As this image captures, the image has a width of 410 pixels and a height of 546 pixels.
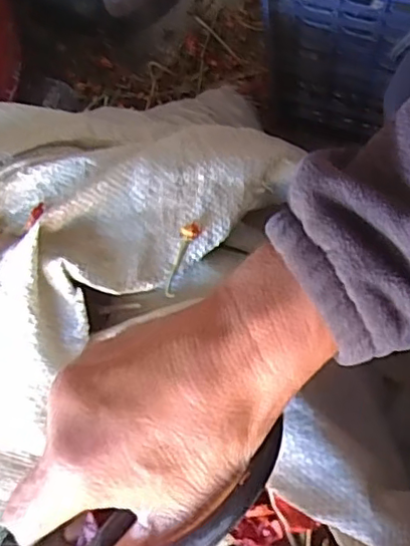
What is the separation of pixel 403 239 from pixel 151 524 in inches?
5.82

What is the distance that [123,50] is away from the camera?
864 millimetres

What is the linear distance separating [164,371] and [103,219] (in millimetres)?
147

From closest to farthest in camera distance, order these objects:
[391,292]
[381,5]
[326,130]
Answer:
1. [391,292]
2. [381,5]
3. [326,130]

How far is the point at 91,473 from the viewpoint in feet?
0.813

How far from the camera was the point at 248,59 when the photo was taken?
2.732ft

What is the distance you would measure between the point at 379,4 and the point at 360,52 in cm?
8.5

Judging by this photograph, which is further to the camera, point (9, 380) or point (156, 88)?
point (156, 88)

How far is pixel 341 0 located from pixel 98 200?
11.85 inches

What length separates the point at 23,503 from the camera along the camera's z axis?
10.61 inches

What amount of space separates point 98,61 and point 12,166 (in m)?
0.527

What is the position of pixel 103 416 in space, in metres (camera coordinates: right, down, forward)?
(-0.038, 0.052, 0.251)

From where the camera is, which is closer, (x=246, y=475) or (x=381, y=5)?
(x=246, y=475)

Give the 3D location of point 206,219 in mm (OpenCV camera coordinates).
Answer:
(1, -35, 377)

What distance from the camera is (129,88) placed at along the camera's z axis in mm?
823

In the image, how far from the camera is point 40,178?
37.9cm

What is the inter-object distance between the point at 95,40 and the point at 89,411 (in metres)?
0.731

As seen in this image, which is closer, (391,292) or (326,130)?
(391,292)

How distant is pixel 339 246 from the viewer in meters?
0.227

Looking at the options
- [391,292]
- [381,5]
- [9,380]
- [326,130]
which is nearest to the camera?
[391,292]

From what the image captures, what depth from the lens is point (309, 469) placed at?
0.324 metres

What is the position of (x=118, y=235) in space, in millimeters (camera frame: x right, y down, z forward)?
(-52, -25, 374)

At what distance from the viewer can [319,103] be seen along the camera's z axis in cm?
69.3
